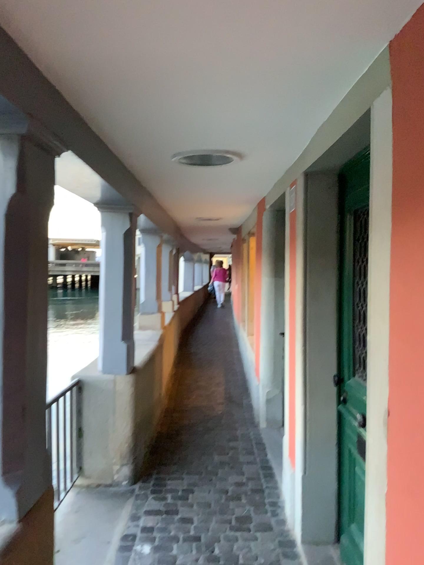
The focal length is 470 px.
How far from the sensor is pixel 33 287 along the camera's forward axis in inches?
55.3

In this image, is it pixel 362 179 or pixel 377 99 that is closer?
pixel 377 99

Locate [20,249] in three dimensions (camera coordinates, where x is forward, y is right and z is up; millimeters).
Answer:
(1375, -556, 78)

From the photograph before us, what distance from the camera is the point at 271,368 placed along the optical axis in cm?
420

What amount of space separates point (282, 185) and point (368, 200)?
6.45 feet

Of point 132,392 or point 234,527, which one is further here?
point 132,392

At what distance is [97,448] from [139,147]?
2018 mm

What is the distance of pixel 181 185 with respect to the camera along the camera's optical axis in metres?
3.65

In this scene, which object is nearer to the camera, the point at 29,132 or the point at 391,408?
the point at 391,408

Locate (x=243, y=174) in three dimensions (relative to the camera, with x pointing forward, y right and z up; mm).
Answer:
(3201, 215, 691)

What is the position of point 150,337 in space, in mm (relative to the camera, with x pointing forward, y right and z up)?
(4363, -562, -567)

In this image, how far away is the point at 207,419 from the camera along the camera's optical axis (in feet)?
13.9

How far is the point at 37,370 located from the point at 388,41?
1342 millimetres

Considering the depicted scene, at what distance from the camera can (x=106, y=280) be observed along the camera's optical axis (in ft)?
10.5

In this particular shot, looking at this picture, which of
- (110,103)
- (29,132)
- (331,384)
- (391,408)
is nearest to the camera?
(391,408)

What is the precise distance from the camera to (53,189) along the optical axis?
292 cm

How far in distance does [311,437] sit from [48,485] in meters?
1.39

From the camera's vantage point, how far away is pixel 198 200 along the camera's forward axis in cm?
448

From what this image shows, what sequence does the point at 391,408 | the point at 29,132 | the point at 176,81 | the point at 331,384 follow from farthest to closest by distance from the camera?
the point at 331,384 > the point at 176,81 > the point at 29,132 > the point at 391,408

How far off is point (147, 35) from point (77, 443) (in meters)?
2.74

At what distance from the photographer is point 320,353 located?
242 cm

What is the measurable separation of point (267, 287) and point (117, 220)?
1673mm

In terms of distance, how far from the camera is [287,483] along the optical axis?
3.11 meters
